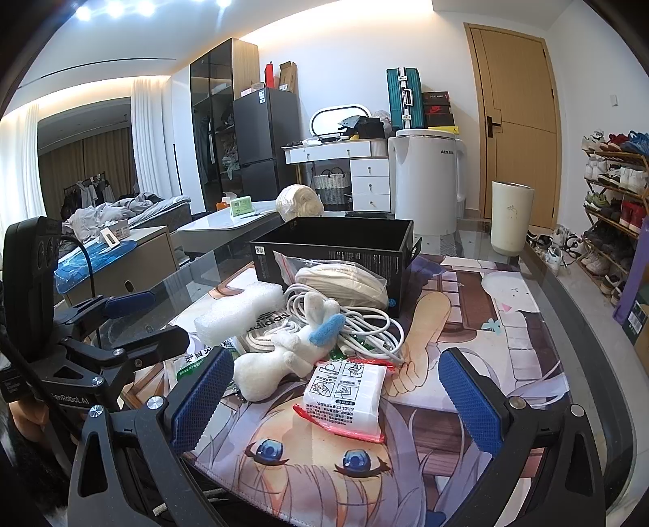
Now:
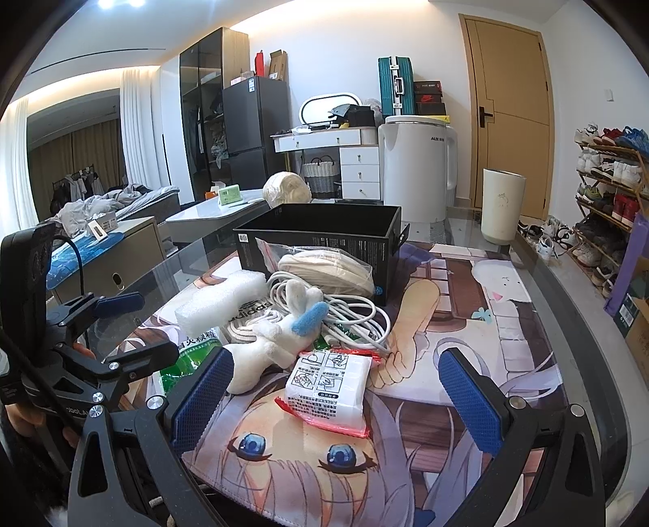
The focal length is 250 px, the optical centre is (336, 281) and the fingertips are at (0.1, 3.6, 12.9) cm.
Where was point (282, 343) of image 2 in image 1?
[300, 353]
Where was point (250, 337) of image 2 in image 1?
[268, 347]
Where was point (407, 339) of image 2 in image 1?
[420, 350]
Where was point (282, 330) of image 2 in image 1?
[300, 340]
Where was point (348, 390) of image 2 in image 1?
[364, 397]
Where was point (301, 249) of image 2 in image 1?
[318, 262]
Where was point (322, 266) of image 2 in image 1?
[338, 279]
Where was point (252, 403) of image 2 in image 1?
[269, 410]
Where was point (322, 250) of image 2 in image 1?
[338, 264]
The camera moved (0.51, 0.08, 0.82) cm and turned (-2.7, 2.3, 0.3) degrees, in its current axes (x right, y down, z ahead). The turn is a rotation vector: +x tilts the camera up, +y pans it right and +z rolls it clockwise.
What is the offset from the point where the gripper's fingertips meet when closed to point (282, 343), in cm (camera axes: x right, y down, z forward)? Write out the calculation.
In image 1: (300, 353)
Lens distortion: small
Corrected for the turn = (300, 353) rotated by (2.7, -2.3, -0.3) degrees = (291, 341)
Disparity in x = 291 - 282 = 9 px, too small to triangulate
Depth ~ 17.1 cm
Right of the camera ~ -3.9 cm
Down from the camera ~ 4.5 cm
Offset = (right, down, depth) - fingertips = (-3.9, 4.5, 17.1) - (0.1, 3.6, 12.9) = (-4.0, 0.9, 4.2) cm
Would closing now pinch that exact spot? no
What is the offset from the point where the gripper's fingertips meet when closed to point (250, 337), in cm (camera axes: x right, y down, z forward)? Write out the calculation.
In image 1: (268, 347)
Lens distortion: small
Corrected for the turn = (268, 347) rotated by (2.7, -2.3, -0.3) degrees = (258, 336)
Disparity in x = 258 - 250 = 8 px, too small to triangulate
Depth ~ 18.5 cm
Right of the camera ~ -6.8 cm
Down from the camera ~ 4.5 cm
Offset = (right, down, depth) - fingertips = (-6.8, 4.5, 18.5) - (0.1, 3.6, 12.9) = (-6.9, 0.9, 5.6) cm
Would closing now pinch that exact spot? no
